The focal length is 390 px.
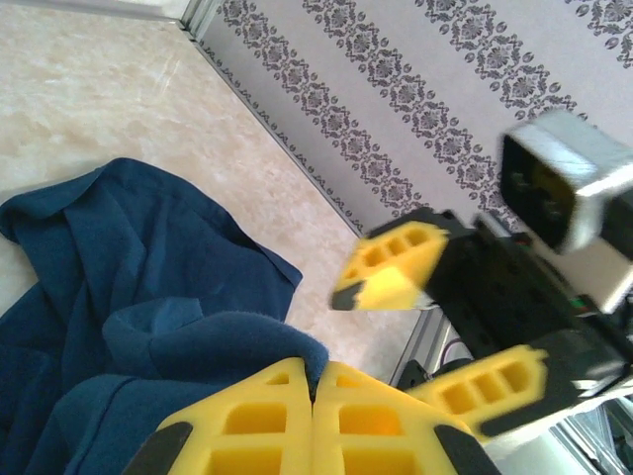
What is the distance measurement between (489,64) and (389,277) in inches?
21.55

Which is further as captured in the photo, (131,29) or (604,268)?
(131,29)

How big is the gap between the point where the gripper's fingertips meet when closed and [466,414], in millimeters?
79

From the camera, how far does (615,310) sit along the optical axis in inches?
6.89

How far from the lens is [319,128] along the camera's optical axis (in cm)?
76.5

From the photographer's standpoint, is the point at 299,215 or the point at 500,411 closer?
the point at 500,411

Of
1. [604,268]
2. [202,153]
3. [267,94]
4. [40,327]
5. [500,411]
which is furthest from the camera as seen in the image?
[267,94]

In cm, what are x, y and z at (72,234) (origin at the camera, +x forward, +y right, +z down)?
(34.1, -21.0, -0.6)

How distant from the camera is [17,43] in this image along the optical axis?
464 millimetres

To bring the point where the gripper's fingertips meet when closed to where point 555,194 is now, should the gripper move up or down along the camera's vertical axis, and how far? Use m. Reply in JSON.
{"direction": "up", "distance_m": 0.051}

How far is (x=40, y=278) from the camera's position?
320 mm

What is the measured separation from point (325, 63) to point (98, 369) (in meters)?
0.623

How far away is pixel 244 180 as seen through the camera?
0.593 metres

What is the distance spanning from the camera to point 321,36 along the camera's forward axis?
2.289 ft

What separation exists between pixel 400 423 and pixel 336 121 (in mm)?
726

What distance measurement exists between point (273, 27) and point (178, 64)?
0.670 ft

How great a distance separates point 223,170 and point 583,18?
53.9 cm

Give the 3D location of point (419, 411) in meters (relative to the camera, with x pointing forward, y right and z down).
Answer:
(0.068, 0.019, 0.030)

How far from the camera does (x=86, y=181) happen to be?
14.79 inches

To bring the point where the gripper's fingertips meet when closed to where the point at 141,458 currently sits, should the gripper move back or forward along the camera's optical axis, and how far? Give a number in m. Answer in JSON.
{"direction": "back", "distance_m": 0.039}

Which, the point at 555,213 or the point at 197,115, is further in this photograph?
the point at 197,115

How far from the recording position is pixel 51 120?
17.09 inches

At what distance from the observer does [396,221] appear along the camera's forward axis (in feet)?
0.673

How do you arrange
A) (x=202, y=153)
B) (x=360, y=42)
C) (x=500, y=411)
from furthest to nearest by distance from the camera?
(x=360, y=42) → (x=202, y=153) → (x=500, y=411)

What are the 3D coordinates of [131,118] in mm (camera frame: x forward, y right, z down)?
(513, -238, -163)

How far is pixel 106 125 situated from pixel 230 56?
0.407 m

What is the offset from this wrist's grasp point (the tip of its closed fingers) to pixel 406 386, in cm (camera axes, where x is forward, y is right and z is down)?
(46.1, 13.8, 17.4)
